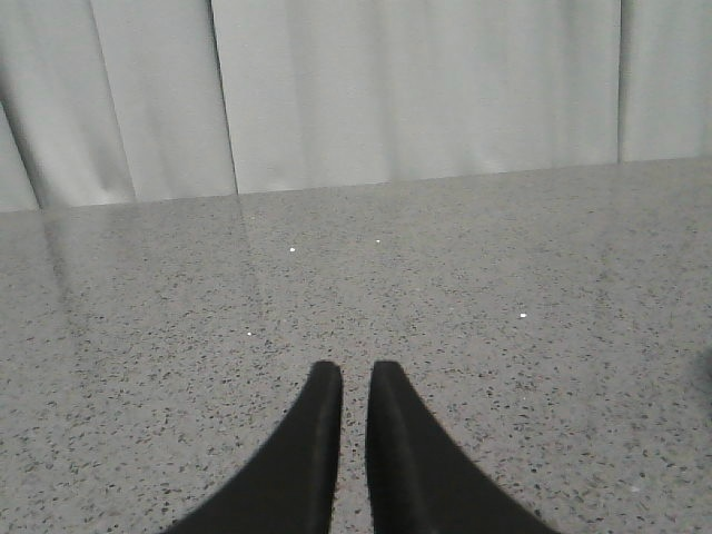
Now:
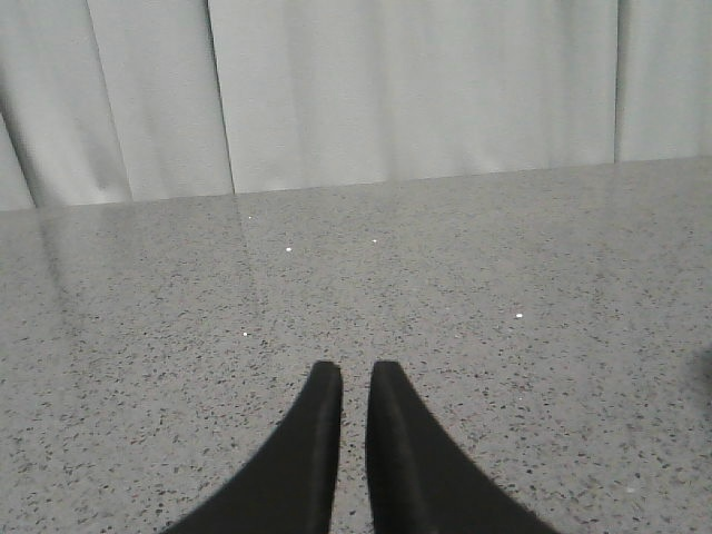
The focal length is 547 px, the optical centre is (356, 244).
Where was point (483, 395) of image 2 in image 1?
[487, 395]
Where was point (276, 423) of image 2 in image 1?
[280, 422]
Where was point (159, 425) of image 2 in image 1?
[165, 424]
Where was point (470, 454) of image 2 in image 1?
[473, 453]
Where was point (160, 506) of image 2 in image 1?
[166, 505]
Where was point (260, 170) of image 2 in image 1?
[264, 171]
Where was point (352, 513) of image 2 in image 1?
[357, 512]
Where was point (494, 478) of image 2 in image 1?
[498, 478]
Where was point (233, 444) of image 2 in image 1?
[238, 443]
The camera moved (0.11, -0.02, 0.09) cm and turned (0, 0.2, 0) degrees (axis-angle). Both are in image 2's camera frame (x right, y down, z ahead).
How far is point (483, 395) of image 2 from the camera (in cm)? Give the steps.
Match in image 1: (487, 395)
Lens distortion: small
With the camera's turn undone = (487, 395) rotated by (0, -0.2, 0) degrees = (485, 395)
Shift in x = 485 − 483 = 2 px, too small to triangulate
Estimated depth ≈ 26.1 cm
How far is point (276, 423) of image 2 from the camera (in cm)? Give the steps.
Match in image 1: (280, 422)
Lens distortion: small
With the camera's turn undone = (280, 422) rotated by (0, -0.2, 0) degrees = (278, 422)
Shift in x = 278 − 276 = 2 px, too small to triangulate
Estimated depth ≈ 25.6 cm
